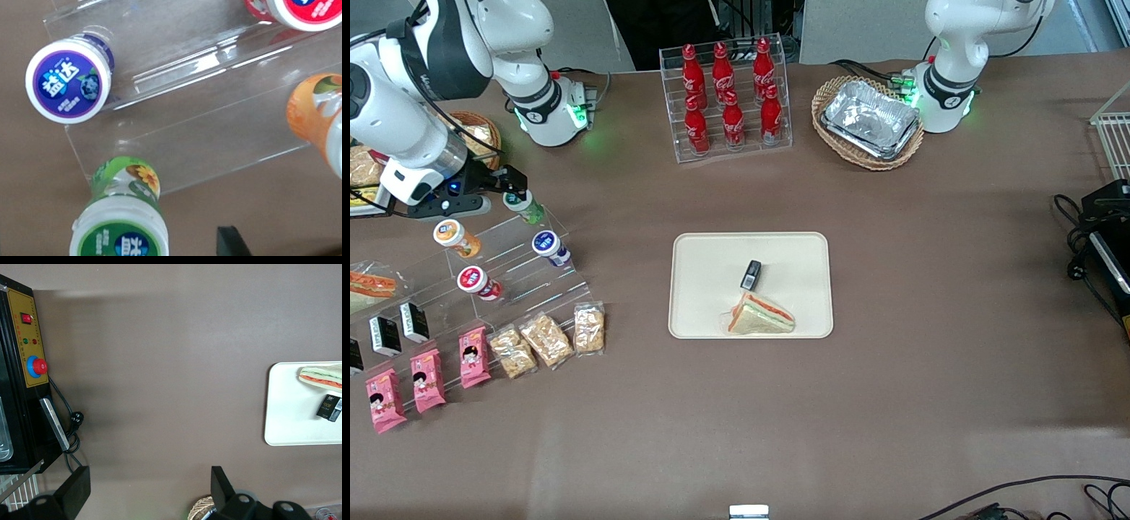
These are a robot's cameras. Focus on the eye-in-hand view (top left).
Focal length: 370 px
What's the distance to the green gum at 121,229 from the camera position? 200 mm
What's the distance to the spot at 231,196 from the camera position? 461 mm
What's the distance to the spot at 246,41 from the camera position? 400 mm
